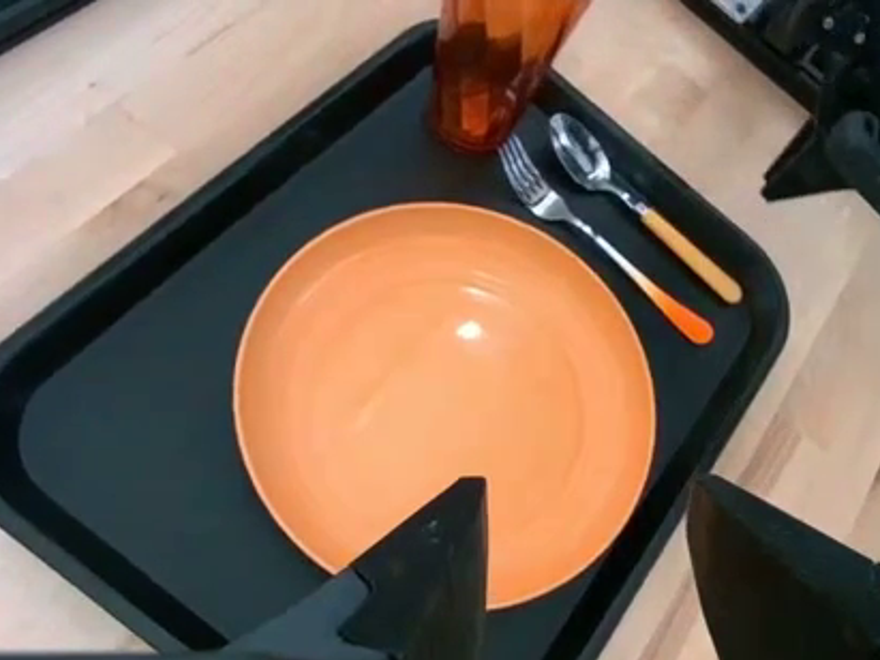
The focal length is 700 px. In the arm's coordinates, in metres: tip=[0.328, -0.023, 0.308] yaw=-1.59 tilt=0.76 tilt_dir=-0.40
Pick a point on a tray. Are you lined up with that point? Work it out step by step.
Tray: pixel (95, 440)
Spot straight below the gripper: (363, 607)
Gap right in the image ≈ -0.149 m
Gap up in the image ≈ 0.082 m
Image right, in the arm's axes = (cos(yaw), sin(yaw)) = (cos(-1.59), sin(-1.59)) = (-0.019, -1.000)
Image up, in the arm's axes = (-sin(yaw), cos(yaw)) = (1.000, -0.019)
Move = gap right × image right + gap up × image up = -0.149 × (-0.019, -1.000) + 0.082 × (1.000, -0.019) = (0.085, 0.147) m
Goal = tip + move = (0.328, -0.023) + (0.085, 0.147) = (0.413, 0.124) m
Length of the move = √(0.085² + 0.147²) = 0.170 m
Lined up (within 0.02 m)? 0.170 ≥ 0.02, so no
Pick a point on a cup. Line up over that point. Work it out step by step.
Cup: pixel (499, 35)
Spot straight below the gripper: (363, 607)
Gap right in the image ≈ 0.036 m
Gap up in the image ≈ 0.302 m
Image right, in the arm's axes = (cos(yaw), sin(yaw)) = (cos(-1.59), sin(-1.59)) = (-0.019, -1.000)
Image up, in the arm's axes = (-sin(yaw), cos(yaw)) = (1.000, -0.019)
Move = gap right × image right + gap up × image up = 0.036 × (-0.019, -1.000) + 0.302 × (1.000, -0.019) = (0.301, -0.042) m
Goal = tip + move = (0.328, -0.023) + (0.301, -0.042) = (0.629, -0.065) m
Length of the move = √(0.301² + (-0.042)²) = 0.304 m
Already lined up (within 0.02 m)? 0.304 ≥ 0.02, so no
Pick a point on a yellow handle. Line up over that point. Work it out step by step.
Yellow handle: pixel (701, 264)
Spot straight below the gripper: (363, 607)
Gap right in the image ≈ 0.223 m
Gap up in the image ≈ 0.246 m
Image right, in the arm's axes = (cos(yaw), sin(yaw)) = (cos(-1.59), sin(-1.59)) = (-0.019, -1.000)
Image up, in the arm's axes = (-sin(yaw), cos(yaw)) = (1.000, -0.019)
Move = gap right × image right + gap up × image up = 0.223 × (-0.019, -1.000) + 0.246 × (1.000, -0.019) = (0.242, -0.228) m
Goal = tip + move = (0.328, -0.023) + (0.242, -0.228) = (0.570, -0.251) m
Length of the move = √(0.242² + (-0.228)²) = 0.332 m
Already lined up (within 0.02 m)? 0.332 ≥ 0.02, so no
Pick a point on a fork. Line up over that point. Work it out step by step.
Fork: pixel (534, 191)
Spot straight below the gripper: (363, 607)
Gap right in the image ≈ 0.095 m
Gap up in the image ≈ 0.285 m
Image right, in the arm's axes = (cos(yaw), sin(yaw)) = (cos(-1.59), sin(-1.59)) = (-0.019, -1.000)
Image up, in the arm's axes = (-sin(yaw), cos(yaw)) = (1.000, -0.019)
Move = gap right × image right + gap up × image up = 0.095 × (-0.019, -1.000) + 0.285 × (1.000, -0.019) = (0.283, -0.100) m
Goal = tip + move = (0.328, -0.023) + (0.283, -0.100) = (0.611, -0.123) m
Length of the move = √(0.283² + (-0.100)²) = 0.300 m
Already lined up (within 0.02 m)? 0.300 ≥ 0.02, so no
